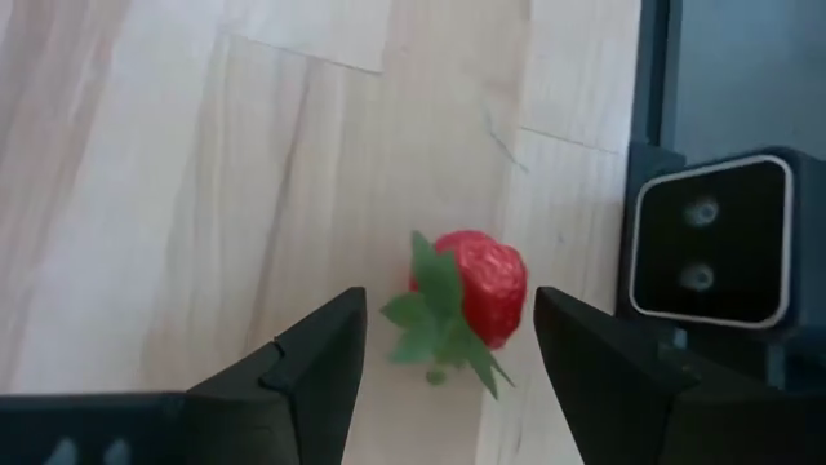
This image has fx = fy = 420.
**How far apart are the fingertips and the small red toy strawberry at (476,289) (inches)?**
Distance is 0.3 inches.

